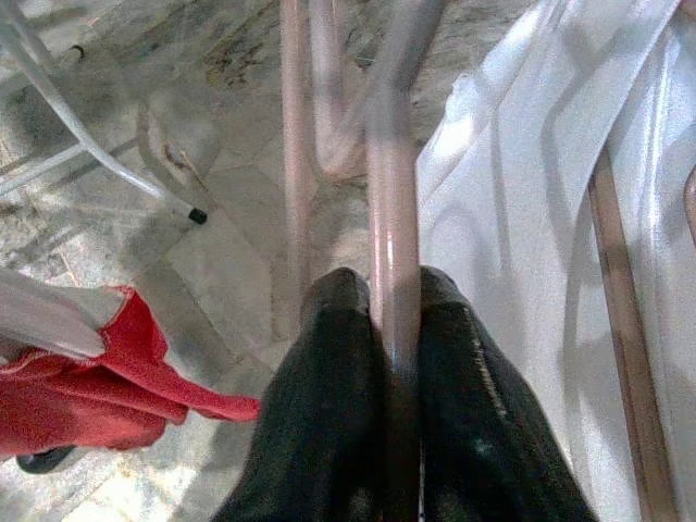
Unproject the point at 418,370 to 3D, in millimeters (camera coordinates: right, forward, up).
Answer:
(11, 66, -17)

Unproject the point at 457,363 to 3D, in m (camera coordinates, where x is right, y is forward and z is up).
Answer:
(0.016, 0.062, -0.015)

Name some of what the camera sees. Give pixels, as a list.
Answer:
- pink hanger (394, 250)

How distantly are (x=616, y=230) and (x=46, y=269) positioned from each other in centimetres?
95.2

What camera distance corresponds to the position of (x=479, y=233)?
254 mm

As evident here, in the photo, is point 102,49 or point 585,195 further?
point 102,49

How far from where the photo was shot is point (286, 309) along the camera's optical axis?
818mm

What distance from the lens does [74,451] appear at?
71.6 cm

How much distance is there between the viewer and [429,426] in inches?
2.46

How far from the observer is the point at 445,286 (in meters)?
0.077

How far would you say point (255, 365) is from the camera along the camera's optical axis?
776 mm

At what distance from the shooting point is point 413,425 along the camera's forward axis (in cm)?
6.5

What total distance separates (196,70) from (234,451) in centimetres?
83.3

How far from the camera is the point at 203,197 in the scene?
90.0 centimetres

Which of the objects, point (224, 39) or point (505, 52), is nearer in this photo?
point (505, 52)

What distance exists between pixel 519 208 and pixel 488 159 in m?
0.059

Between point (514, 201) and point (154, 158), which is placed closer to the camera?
point (514, 201)

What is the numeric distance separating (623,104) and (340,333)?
142 mm
